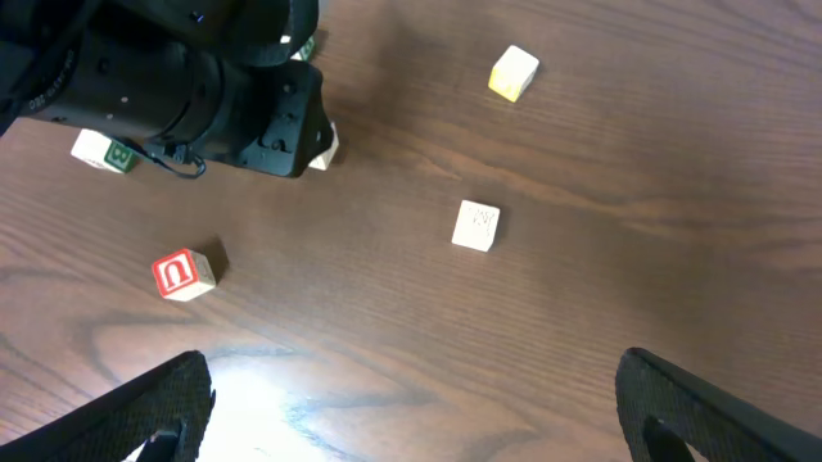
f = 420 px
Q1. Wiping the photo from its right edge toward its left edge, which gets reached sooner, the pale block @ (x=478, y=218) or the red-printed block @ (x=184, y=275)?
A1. the pale block

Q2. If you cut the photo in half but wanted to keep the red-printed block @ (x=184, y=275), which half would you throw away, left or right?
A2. right

